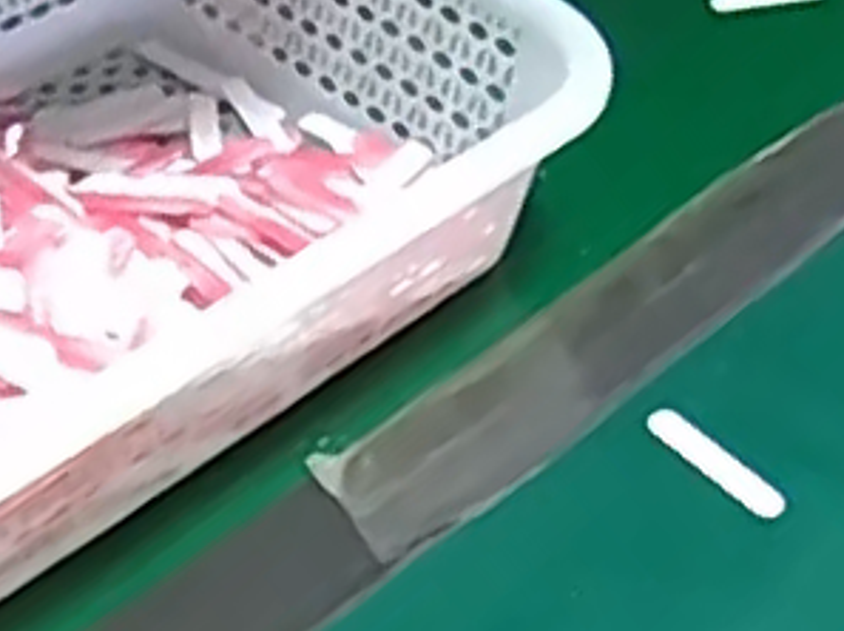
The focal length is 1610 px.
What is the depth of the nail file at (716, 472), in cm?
49.5
